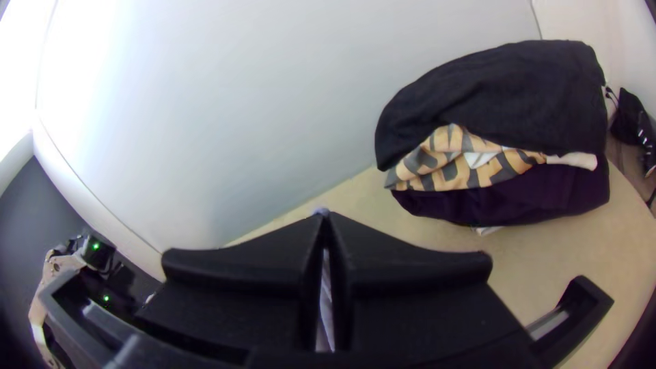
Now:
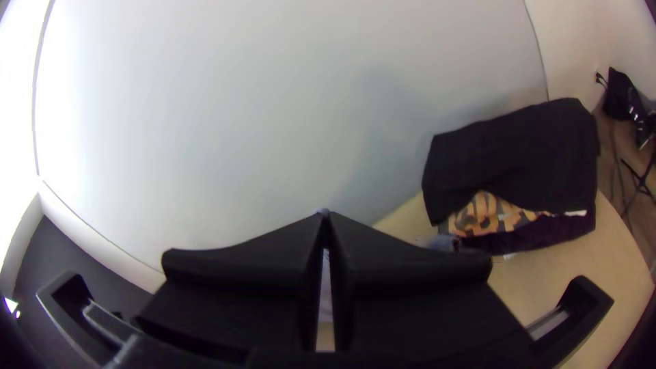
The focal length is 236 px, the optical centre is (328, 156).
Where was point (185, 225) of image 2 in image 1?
[150, 172]
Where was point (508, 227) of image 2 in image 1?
[483, 181]
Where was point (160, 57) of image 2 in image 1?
out of view
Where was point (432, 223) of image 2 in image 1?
[380, 167]
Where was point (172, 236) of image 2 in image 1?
[138, 184]
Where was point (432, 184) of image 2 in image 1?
[385, 122]
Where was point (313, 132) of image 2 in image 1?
[277, 78]
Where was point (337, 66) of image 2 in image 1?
[307, 12]
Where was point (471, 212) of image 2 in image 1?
[426, 146]
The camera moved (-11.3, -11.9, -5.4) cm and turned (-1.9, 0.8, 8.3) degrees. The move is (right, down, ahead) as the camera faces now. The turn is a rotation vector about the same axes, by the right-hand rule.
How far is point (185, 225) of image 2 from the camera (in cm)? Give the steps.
Same point in image 1: (150, 172)
Lens distortion: too large to triangulate
Depth ≈ 69.7 cm
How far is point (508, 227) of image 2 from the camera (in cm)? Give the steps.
Same point in image 1: (483, 181)
Lens distortion: too large to triangulate
Depth ≈ 28.4 cm
